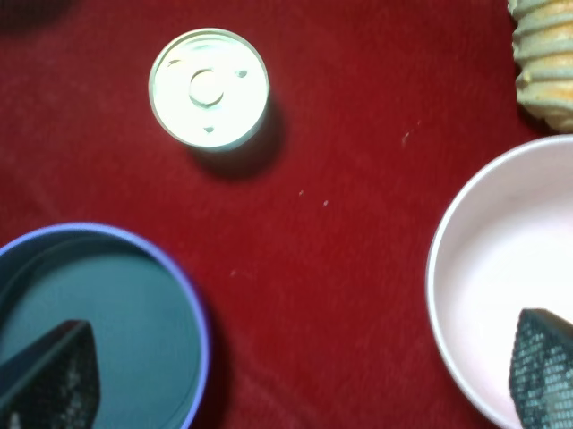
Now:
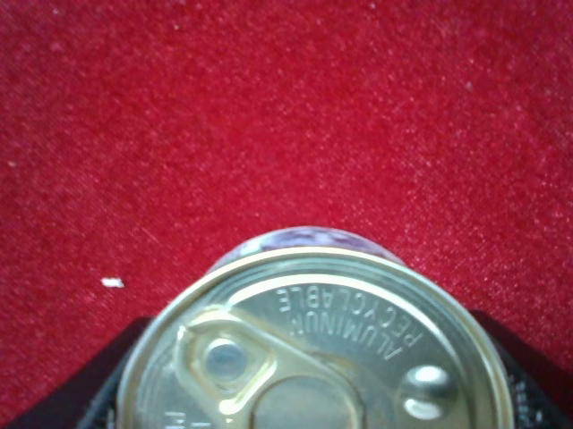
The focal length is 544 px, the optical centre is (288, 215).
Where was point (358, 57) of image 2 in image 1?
out of view
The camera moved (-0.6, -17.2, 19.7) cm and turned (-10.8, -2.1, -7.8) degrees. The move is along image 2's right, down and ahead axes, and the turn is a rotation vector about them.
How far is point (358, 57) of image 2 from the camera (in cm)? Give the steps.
In image 1: out of view, so can't triangulate
Estimated depth ≈ 11.8 cm
